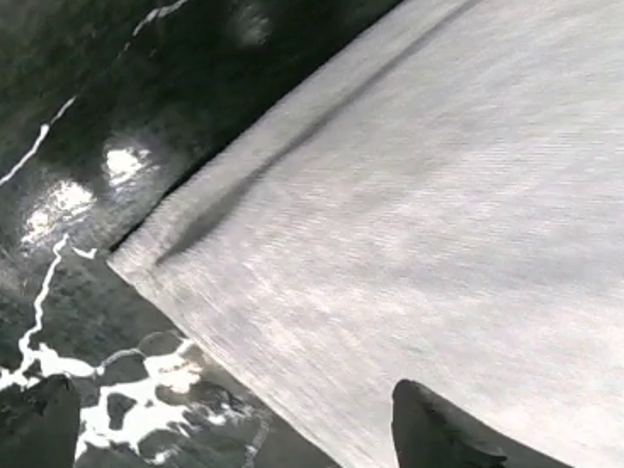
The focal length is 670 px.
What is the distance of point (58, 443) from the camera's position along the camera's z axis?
125 mm

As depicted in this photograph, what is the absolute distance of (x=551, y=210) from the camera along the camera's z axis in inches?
8.19

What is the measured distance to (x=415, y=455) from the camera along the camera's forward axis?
12.9cm

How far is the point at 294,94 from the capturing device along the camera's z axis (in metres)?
0.176

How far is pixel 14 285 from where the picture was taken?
0.186 m

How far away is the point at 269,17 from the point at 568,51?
3.12 inches

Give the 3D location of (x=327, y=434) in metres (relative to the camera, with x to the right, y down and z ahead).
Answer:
(0.006, 0.074, 0.238)

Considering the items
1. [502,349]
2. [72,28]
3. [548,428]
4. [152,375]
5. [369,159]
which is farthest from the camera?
[548,428]

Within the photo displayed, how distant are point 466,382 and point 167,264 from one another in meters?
0.116

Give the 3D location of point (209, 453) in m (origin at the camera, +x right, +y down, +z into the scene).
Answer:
(-0.037, 0.080, 0.233)

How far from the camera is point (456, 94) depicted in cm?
18.4

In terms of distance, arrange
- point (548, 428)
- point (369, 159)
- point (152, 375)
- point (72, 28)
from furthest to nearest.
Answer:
point (548, 428)
point (152, 375)
point (369, 159)
point (72, 28)

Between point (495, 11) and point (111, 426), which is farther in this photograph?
point (111, 426)

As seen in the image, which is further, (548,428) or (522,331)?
(548,428)

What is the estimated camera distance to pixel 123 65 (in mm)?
164

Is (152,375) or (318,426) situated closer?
(152,375)

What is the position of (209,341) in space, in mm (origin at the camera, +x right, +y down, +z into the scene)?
(-33, 34, 209)

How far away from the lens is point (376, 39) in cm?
17.3

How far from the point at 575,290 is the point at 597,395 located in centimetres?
5.4

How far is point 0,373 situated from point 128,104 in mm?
98

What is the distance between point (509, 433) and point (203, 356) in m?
0.125

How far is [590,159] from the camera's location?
0.662 ft

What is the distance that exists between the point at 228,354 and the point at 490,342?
0.294 ft
